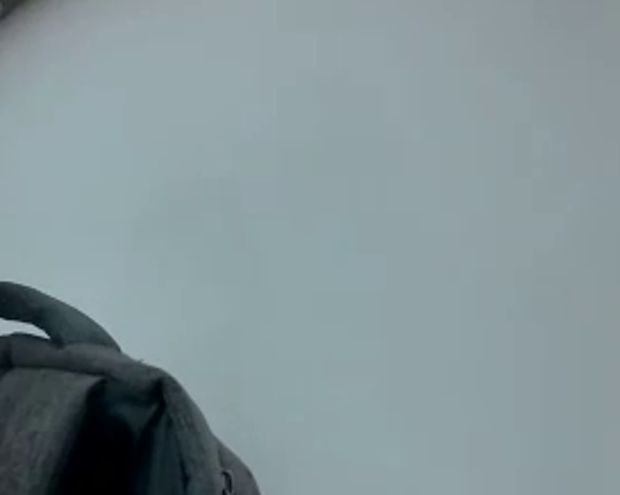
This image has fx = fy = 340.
- point <421, 403> depth value: 32.4 centimetres.
- point <187, 141> distance to camera: 50.2 centimetres.
- point <28, 191> depth (from camera): 52.7 centimetres.
- distance between point <187, 141> and point <28, 191>: 35.7 centimetres.
- d_depth(point <80, 171>, point <205, 246>): 9.7 centimetres.
- 3D dist point <421, 403> to point <400, 487>: 8.1 centimetres.
- more remote of point <400, 487> and point <487, 248>: Point <487, 248>.
